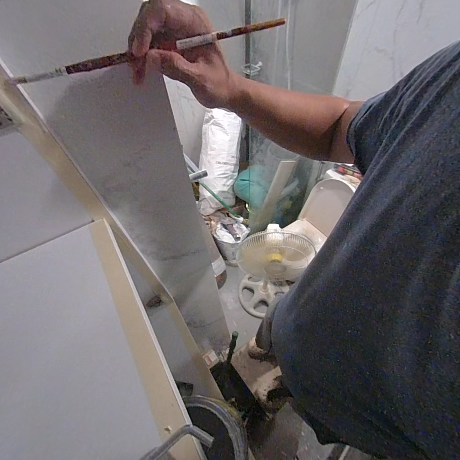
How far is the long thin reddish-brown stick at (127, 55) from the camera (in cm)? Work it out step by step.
Endpoints: (10, 83), (286, 23)
Actual size: about 29.7 cm
Size in pixels = sqrt((286 - 10)^2 + (83 - 23)^2) = 282 px
Focal length: about 220 px
Distance = focal length * actual size / size in pixels = 220 * 29.7 / 282 = 23.2 cm
